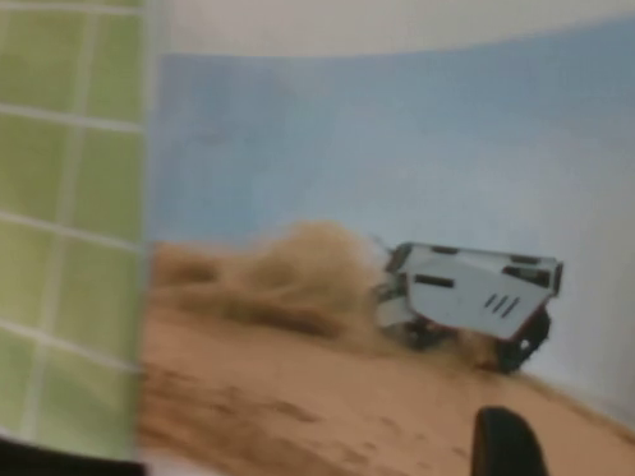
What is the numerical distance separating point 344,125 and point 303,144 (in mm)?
14

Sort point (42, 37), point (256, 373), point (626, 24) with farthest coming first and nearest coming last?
1. point (42, 37)
2. point (256, 373)
3. point (626, 24)

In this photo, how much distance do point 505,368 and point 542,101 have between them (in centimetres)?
6.7

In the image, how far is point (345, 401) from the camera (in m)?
0.209

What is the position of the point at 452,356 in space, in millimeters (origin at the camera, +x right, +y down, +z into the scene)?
(35, 30, 197)

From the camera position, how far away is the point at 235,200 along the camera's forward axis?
0.766 feet

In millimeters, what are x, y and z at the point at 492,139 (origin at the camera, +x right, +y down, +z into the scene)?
(45, -25, 199)

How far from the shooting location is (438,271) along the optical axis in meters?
0.201

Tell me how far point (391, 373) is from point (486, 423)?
95mm

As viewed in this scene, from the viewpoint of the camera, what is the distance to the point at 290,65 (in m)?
0.229

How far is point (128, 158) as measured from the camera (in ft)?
0.841

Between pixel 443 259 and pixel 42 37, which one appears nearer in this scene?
pixel 443 259

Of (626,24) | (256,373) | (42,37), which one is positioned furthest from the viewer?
(42,37)

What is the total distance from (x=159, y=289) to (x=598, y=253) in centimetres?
13.1

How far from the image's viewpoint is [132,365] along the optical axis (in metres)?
0.246

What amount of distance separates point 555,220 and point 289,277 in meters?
0.076

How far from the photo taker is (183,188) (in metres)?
0.243

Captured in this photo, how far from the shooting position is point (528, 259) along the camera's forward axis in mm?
190

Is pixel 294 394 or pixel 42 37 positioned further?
pixel 42 37

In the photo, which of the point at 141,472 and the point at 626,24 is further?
the point at 141,472

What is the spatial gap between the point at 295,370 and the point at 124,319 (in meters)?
0.065

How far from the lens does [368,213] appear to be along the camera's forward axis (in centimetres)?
21.2

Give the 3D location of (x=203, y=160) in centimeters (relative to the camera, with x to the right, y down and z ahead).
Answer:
(-3.5, -2.4, 24.0)
